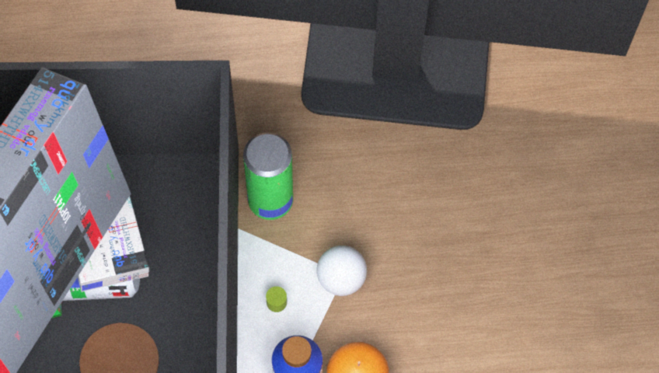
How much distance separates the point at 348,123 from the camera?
1.757 m

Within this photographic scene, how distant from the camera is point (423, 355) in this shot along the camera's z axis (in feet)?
5.399

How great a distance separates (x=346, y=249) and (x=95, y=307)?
0.956ft

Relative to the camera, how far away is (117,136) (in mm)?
1688

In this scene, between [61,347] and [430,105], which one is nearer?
[61,347]

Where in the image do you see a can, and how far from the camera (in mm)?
[269, 176], 1587 mm

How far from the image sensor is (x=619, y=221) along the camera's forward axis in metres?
1.712

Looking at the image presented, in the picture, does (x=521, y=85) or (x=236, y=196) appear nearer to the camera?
(x=236, y=196)

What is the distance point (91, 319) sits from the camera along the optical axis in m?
1.654

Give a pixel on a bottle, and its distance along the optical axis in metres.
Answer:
(297, 356), 1.529 metres

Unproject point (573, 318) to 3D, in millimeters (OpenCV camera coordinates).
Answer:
(277, 150, 1664)

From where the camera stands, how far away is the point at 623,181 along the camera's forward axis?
173.2 cm

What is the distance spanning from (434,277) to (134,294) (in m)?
0.342

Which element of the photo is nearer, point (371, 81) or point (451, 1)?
point (451, 1)

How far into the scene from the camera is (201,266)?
1.680 metres

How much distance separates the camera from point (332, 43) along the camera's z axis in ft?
5.869

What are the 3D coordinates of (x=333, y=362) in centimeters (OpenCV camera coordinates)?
(0.5, 19.0, 158.8)

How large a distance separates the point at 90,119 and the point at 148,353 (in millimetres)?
327

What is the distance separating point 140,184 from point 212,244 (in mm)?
114
